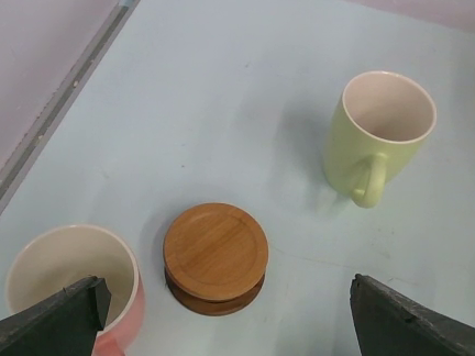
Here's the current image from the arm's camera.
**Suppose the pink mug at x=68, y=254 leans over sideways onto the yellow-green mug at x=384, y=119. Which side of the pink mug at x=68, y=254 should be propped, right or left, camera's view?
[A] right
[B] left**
A

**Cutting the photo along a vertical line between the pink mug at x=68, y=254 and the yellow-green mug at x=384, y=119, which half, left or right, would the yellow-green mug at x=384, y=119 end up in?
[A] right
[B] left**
A

